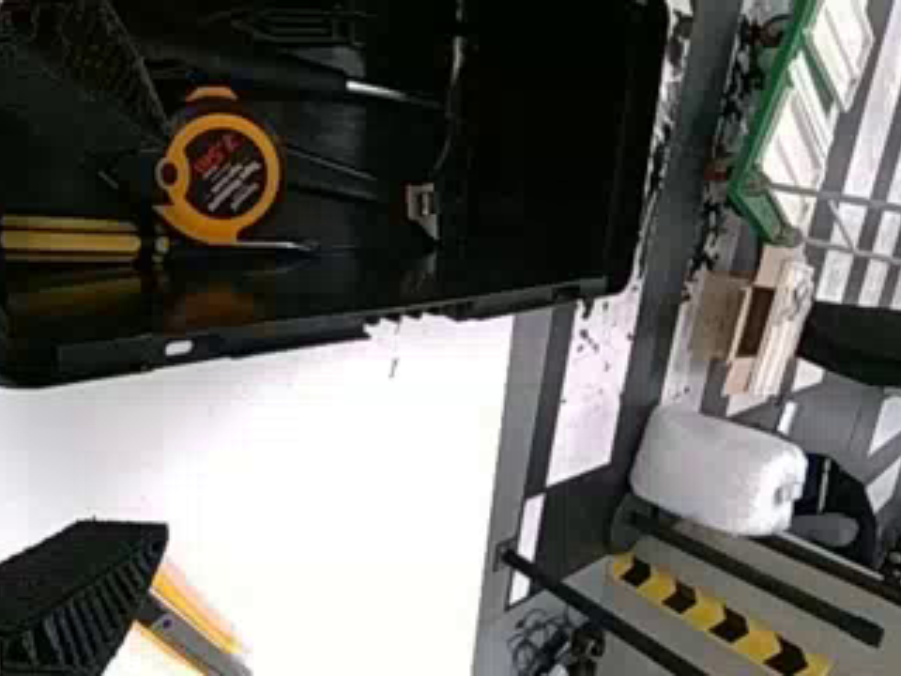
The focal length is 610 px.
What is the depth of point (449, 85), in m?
0.441
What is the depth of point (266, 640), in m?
0.466
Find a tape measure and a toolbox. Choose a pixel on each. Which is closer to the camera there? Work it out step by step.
Tape measure: at (218, 170), depth ≈ 32.1 cm
Toolbox: at (451, 198), depth ≈ 46.5 cm
Compare the depths: 32.1 < 46.5
Closer to the camera: tape measure
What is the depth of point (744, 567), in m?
2.196
